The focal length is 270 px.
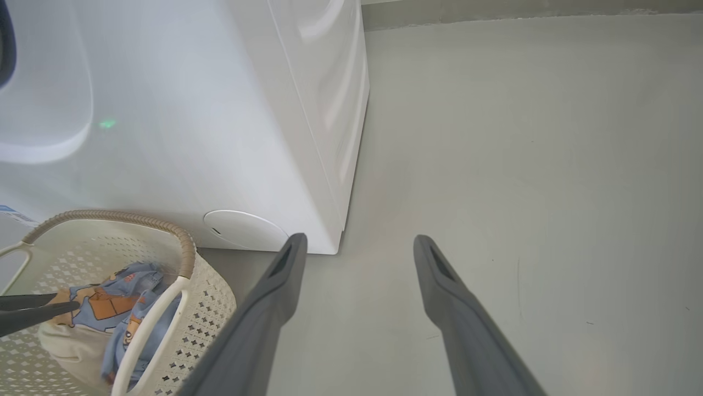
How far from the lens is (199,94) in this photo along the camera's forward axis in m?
0.177

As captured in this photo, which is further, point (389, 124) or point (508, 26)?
point (508, 26)

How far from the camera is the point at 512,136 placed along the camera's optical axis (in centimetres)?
46.0

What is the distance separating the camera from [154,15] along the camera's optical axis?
138mm

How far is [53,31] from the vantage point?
0.542ft

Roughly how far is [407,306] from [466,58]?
0.590 m

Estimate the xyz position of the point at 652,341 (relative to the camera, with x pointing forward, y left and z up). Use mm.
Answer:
(258, -304, -145)

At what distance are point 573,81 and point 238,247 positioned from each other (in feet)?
2.231

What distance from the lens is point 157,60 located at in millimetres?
160

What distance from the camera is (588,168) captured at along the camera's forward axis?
0.396 m

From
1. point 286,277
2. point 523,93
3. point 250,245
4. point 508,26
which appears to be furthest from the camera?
point 508,26

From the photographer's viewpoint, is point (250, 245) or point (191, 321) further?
point (250, 245)

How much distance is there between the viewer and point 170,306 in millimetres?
248

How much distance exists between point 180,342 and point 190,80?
0.743 feet

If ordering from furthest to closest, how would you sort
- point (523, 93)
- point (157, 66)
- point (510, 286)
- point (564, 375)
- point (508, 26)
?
point (508, 26)
point (523, 93)
point (510, 286)
point (564, 375)
point (157, 66)

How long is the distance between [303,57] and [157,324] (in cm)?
26.7

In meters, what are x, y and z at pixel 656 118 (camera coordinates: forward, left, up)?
(0.430, -0.510, 0.133)

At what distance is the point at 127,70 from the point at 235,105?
70 millimetres

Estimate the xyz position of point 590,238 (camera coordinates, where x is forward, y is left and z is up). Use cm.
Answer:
(33.3, -29.9, -5.0)

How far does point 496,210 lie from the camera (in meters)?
0.378

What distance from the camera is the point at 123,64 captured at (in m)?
0.165

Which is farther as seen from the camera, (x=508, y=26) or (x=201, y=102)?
(x=508, y=26)

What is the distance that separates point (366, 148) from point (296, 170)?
0.290m
